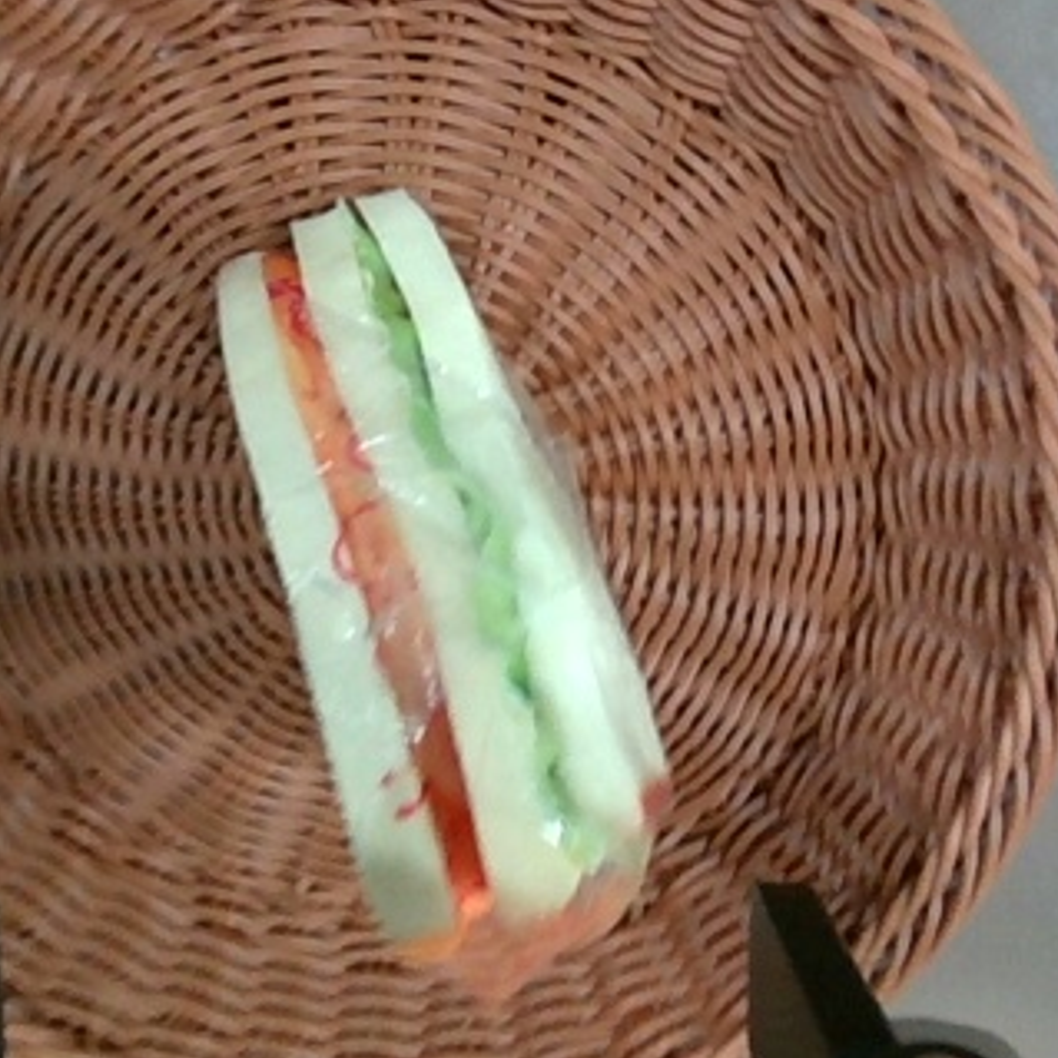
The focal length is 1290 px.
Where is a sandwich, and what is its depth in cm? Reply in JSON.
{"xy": [462, 641], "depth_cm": 20.2}
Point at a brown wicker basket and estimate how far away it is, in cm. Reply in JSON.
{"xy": [757, 227], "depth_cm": 28.4}
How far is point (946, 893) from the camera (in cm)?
26.7
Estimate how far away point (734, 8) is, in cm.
24.9
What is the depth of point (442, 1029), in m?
0.30
